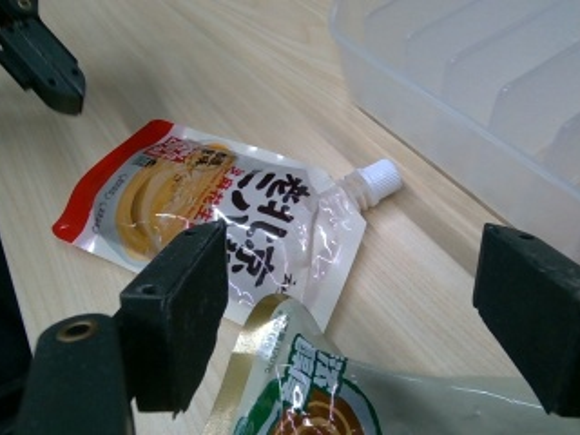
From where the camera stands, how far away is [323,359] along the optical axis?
0.446 feet

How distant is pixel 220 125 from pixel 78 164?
95mm

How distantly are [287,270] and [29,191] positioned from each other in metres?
0.186

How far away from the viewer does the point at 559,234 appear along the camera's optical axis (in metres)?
0.142

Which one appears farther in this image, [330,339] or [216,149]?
[216,149]

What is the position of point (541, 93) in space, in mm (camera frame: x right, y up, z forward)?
(101, 50, 153)

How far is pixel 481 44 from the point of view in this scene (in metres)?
0.157

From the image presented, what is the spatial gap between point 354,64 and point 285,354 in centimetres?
14.4

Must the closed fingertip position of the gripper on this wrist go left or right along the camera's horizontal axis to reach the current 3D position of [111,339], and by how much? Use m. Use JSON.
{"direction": "left", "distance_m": 0.043}

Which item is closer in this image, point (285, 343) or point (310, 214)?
point (285, 343)

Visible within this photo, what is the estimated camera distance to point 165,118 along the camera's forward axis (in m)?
0.271

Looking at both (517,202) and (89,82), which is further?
(89,82)

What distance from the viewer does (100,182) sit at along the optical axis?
0.724 ft

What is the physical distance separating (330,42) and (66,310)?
236 mm

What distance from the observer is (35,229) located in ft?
0.777

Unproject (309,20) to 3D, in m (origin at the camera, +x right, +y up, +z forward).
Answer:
(0.015, 0.153, 0.304)

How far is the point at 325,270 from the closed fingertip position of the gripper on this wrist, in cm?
6.5

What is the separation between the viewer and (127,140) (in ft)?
0.814

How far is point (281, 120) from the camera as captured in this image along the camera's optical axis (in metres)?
0.245

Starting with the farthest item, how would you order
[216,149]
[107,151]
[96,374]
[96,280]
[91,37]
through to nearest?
[91,37]
[107,151]
[216,149]
[96,280]
[96,374]

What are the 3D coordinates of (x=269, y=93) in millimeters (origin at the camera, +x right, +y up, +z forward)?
(-14, 83, 263)

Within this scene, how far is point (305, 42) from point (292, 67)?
3.0cm

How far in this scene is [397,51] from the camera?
188 mm

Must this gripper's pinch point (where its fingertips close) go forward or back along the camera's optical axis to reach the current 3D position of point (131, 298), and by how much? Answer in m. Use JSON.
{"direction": "back", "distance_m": 0.045}

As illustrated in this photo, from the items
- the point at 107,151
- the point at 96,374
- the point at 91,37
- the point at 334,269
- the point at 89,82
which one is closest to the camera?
the point at 96,374

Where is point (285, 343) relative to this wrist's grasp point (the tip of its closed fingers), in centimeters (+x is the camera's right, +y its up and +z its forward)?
(-1.7, -3.9, 3.2)

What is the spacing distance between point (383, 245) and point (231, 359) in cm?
8.3
